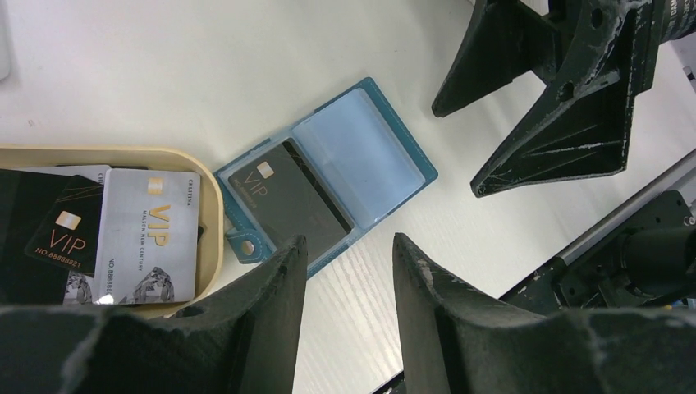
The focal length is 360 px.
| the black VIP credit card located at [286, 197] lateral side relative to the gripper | left |
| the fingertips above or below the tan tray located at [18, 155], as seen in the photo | below |
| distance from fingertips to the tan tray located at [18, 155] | 0.210 m |
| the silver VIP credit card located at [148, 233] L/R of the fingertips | left |
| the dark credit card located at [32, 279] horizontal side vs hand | left |
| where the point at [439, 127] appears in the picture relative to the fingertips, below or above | above |
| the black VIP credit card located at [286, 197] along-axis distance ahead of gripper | 0.087 m |
